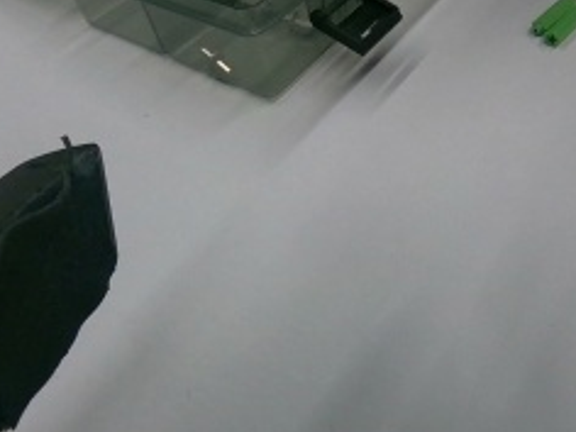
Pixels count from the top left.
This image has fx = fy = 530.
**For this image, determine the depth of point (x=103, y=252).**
0.090 m

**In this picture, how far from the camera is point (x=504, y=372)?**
0.130 m

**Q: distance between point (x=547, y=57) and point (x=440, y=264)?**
0.103 m

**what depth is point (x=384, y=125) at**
0.189 m

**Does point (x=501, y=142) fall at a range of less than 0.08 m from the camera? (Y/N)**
N

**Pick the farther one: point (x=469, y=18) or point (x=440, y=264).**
point (x=469, y=18)

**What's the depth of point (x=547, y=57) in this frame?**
0.195 m

